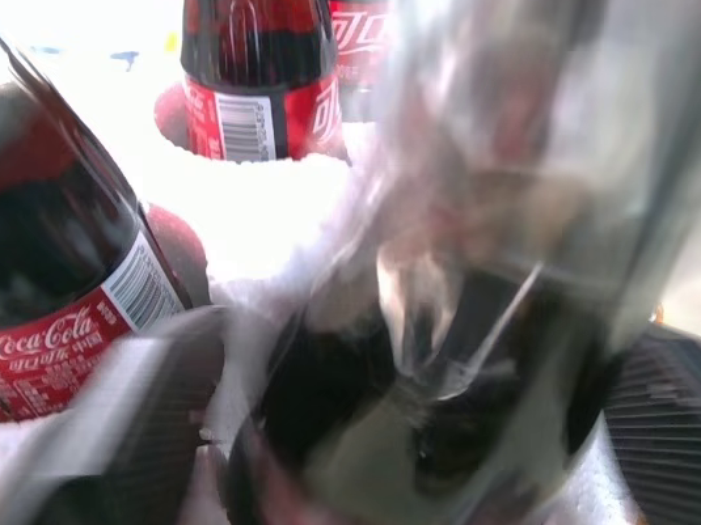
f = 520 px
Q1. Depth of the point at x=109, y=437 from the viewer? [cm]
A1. The camera is 5.9 cm from the point at x=109, y=437.

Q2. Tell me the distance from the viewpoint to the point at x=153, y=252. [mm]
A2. 96 mm from the camera.

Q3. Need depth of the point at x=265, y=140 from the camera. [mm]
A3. Maybe 137 mm.

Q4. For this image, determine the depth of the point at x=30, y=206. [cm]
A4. Maybe 7.6 cm.

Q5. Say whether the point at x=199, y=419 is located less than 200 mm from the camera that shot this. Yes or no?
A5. Yes

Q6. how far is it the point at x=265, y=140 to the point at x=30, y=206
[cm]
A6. My estimate is 7.0 cm.

